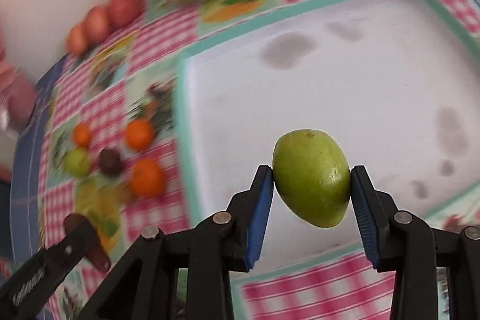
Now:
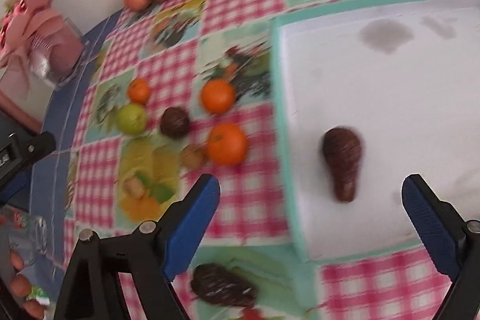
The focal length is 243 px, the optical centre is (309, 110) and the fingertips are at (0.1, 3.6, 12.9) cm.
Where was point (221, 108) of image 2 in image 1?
[143, 145]
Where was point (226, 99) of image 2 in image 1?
[145, 136]
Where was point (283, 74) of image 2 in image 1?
[189, 105]
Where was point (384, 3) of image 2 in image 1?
[287, 16]
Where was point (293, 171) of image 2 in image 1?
[199, 197]
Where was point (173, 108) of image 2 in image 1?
[107, 150]
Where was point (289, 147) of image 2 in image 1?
[195, 175]
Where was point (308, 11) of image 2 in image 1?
[213, 38]
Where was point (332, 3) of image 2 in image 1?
[236, 26]
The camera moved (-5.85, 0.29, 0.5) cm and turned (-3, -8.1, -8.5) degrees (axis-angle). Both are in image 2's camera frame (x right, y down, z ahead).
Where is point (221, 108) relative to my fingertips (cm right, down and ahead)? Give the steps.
Match in image 1: (143, 145)
Lens distortion: too large to triangulate
Estimated depth: about 22.1 cm
Right of the camera: about -8.4 cm
Down from the camera: about -0.2 cm
Offset = (right, down, depth) - fingertips = (-8.4, -0.2, 22.1) - (0.1, 3.6, 12.9) = (-8.5, -3.8, 9.2) cm
Would the fingertips close on that exact spot? no
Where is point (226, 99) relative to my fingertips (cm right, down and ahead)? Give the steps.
Match in image 1: (145, 136)
Lens distortion: too large to triangulate
Estimated depth: about 22.2 cm
Right of the camera: about -7.8 cm
Down from the camera: about -1.1 cm
Offset = (right, down, depth) - fingertips = (-7.8, -1.1, 22.2) - (0.1, 3.6, 12.9) = (-7.9, -4.7, 9.3) cm
Would the fingertips close on that exact spot? no
